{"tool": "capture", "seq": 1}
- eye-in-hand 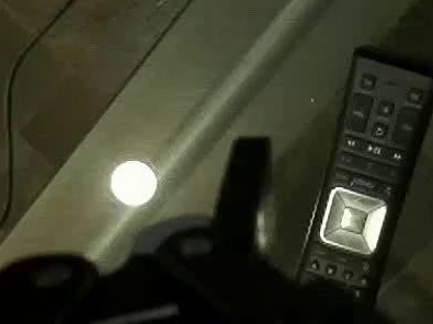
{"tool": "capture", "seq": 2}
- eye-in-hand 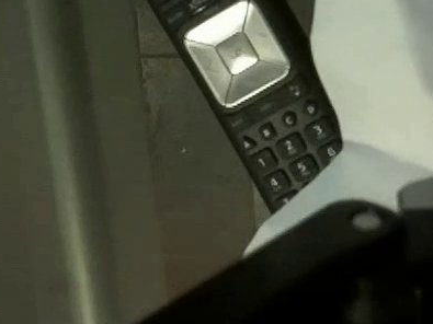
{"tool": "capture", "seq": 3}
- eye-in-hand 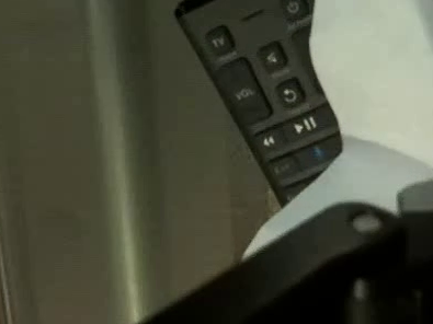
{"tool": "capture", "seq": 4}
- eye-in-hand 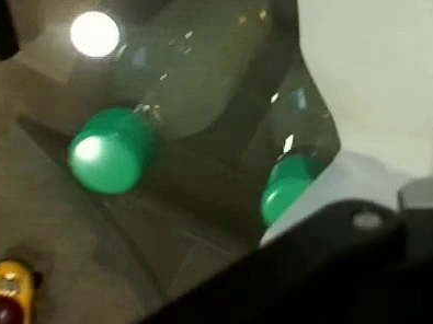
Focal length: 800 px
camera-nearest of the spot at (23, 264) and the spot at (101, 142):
the spot at (101, 142)
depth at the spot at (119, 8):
0.450 meters
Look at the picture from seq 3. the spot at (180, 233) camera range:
0.341 meters
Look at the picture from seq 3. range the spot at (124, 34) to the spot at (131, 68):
0.014 meters
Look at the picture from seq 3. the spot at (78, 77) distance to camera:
0.322 meters
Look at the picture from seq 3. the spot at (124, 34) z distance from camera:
0.315 meters
